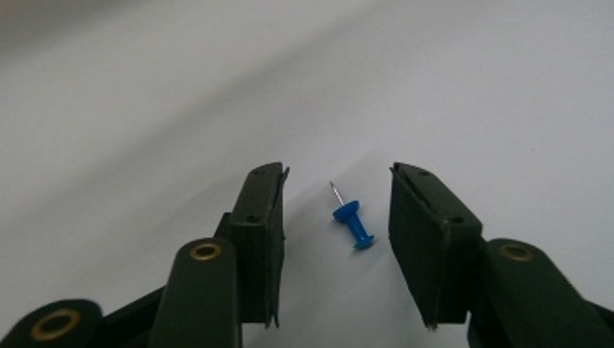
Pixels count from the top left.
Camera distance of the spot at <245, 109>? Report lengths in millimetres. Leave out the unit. 137
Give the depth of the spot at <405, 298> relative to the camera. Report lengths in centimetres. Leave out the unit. 10.7
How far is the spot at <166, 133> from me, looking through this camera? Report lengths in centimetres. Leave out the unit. 13.2
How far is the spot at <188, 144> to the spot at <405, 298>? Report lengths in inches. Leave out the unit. 3.5
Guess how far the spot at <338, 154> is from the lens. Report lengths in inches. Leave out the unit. 5.1
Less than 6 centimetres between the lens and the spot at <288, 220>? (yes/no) No.
